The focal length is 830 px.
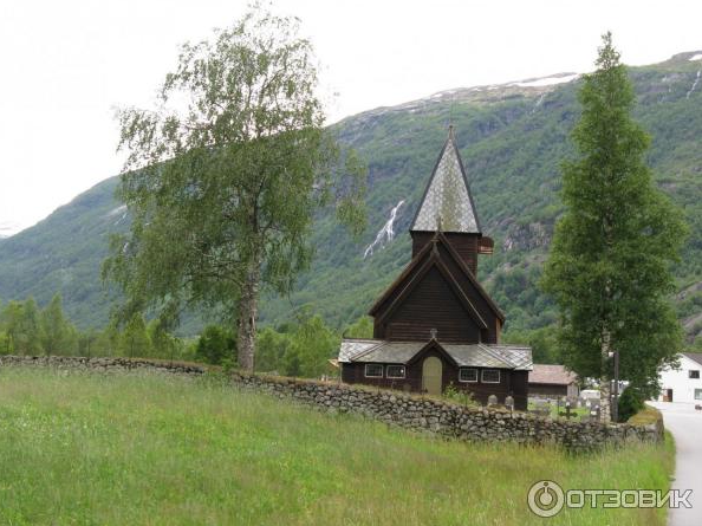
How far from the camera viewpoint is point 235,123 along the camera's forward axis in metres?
31.1

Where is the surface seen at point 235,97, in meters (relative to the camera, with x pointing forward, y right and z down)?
(31.72, -4.38, -6.29)

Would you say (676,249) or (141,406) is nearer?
(141,406)

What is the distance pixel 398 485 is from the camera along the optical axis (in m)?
17.6

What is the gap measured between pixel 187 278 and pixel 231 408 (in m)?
9.92

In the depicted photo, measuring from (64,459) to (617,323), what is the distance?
72.4ft

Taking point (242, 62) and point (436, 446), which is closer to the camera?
point (436, 446)

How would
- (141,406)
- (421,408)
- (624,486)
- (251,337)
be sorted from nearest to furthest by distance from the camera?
(624,486) < (141,406) < (421,408) < (251,337)

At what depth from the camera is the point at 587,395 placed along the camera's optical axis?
76085 mm

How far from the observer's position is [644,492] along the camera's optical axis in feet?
52.7

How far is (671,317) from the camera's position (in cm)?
3117

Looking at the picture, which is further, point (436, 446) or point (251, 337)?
point (251, 337)

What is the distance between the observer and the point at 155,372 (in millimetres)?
30128

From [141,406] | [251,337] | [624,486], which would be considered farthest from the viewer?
[251,337]

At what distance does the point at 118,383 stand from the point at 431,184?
22.2m

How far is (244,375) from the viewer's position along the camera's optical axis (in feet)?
95.0

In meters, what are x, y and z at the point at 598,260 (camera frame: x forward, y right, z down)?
(32.01, 9.49, -0.09)

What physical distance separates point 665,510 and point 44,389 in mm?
16849

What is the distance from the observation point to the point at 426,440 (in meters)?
25.5

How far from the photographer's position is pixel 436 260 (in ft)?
127

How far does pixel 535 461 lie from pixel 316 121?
16086 millimetres

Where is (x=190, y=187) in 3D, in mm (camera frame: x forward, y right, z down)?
(31853, -6111, -2886)

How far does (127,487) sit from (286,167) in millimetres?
17777
